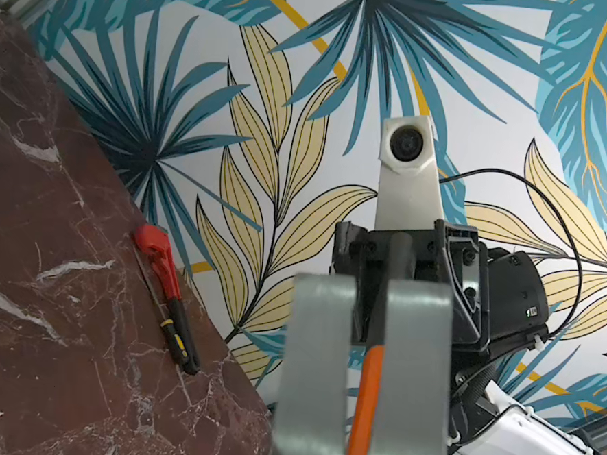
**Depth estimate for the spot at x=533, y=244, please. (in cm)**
69.1 cm, roughly.

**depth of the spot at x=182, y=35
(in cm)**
Estimated at 72.8 cm.

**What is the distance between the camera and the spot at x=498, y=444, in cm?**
The depth is 37.4 cm.

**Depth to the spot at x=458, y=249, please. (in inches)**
Close to 9.9 in.

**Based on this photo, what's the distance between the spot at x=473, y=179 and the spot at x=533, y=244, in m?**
The distance is about 0.137 m.

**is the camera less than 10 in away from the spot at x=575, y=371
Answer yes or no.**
No

